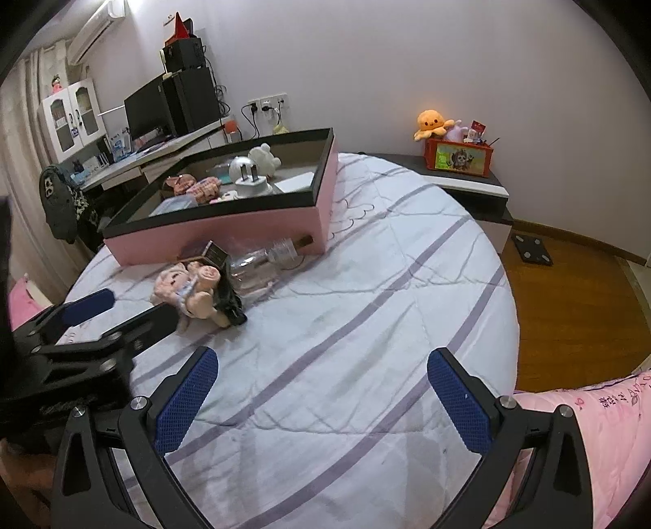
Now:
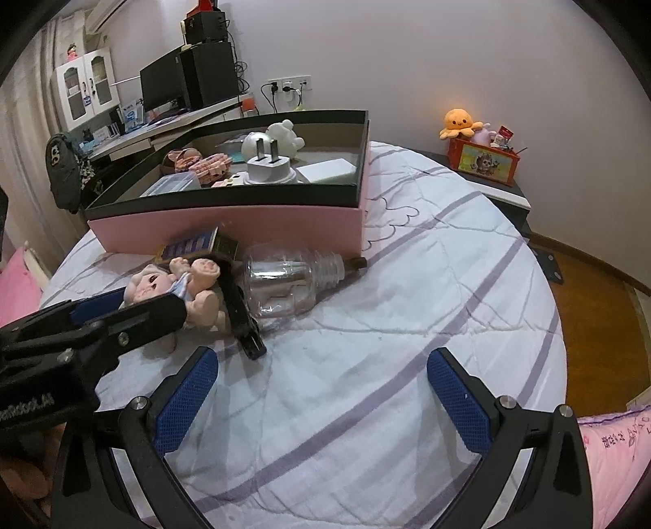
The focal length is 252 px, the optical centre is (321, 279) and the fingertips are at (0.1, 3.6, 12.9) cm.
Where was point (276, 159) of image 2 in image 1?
[256, 179]
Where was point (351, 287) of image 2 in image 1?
[318, 266]
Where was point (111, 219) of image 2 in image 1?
[125, 236]
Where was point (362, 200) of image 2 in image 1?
[322, 202]
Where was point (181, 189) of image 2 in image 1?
[184, 207]
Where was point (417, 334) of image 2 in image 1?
[368, 292]
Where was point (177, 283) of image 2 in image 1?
[188, 283]
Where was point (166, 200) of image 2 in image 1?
[175, 216]
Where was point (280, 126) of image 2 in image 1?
[259, 149]
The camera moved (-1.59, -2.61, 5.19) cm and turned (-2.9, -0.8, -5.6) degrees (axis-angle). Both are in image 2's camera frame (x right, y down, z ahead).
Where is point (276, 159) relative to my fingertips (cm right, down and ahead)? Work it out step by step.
In image 1: (256, 179)
Lens distortion: small
With the camera's turn undone = (256, 179) rotated by (2.9, 0.8, 5.6) degrees = (269, 158)
Parallax in x = 269 - 276 = -7 px, too small to triangulate
Depth ~ 15.4 cm
Right of the camera ~ -3.0 cm
Down from the camera ~ -8.1 cm
From the fingertips = (right, down, depth) - fingertips = (-3.0, -8.1, 15.4) - (0.1, 3.6, 12.9) = (-3.1, -11.7, 2.5) cm
Between the fingers? no
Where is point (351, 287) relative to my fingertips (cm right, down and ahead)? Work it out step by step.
In image 1: (318, 266)
Lens distortion: small
With the camera's turn undone = (318, 266) rotated by (2.9, 0.8, 5.6) degrees = (323, 253)
Parallax in y = 253 - 287 = -34 px
Pixels from centre = 253 - 279 = -26 px
Depth = (focal length * move down - pixels from centre * move ahead) / parallax = (252 * (-2.61) - (-26) * 5.19) / (-34) = (-657.72 - (-134.94)) / (-34) = -522.78 / (-34) = 15.4 cm
Right of the camera = (x - centre x) * depth / focal length = (351 - 321) * 15.4 / 252 = 1.8 cm
Down from the camera = (y - centre y) * depth / focal length = (287 - 279) * 15.4 / 252 = 0.5 cm
From the fingertips = (right, down, depth) - fingertips = (1.8, 0.5, 15.4) - (0.1, 3.6, 12.9) = (1.7, -3.1, 2.5) cm
Between the fingers? no
